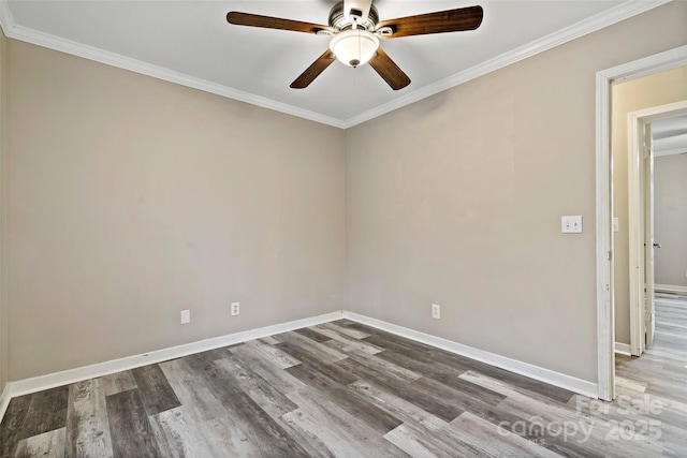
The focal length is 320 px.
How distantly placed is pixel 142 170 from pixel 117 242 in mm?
622

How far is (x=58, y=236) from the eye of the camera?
2293 millimetres

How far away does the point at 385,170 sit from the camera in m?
3.55

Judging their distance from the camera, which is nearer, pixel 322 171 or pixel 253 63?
pixel 253 63

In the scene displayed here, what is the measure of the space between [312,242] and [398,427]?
2.29 m

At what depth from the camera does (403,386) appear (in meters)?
2.25

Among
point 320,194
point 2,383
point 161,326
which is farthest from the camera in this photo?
point 320,194

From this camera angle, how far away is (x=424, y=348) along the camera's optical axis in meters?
2.97

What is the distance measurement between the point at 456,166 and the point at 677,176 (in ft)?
18.8

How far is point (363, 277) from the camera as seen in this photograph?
382cm

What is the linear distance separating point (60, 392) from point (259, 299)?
1597mm

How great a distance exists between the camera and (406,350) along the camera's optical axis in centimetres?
293

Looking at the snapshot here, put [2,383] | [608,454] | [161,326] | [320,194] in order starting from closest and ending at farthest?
[608,454]
[2,383]
[161,326]
[320,194]

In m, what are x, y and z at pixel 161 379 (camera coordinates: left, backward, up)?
(1.35, -2.36, -1.11)

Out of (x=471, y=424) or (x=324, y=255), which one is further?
(x=324, y=255)

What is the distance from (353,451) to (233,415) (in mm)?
778

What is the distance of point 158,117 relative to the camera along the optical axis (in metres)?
2.72

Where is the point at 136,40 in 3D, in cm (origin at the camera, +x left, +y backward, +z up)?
(149, -229, 136)

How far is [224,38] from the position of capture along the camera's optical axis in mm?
2256

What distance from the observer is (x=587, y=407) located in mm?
1955

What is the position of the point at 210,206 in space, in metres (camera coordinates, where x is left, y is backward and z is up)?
(1.25, -2.99, 0.21)

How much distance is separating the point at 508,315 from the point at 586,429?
2.90 ft

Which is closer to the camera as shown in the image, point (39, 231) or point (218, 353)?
point (39, 231)
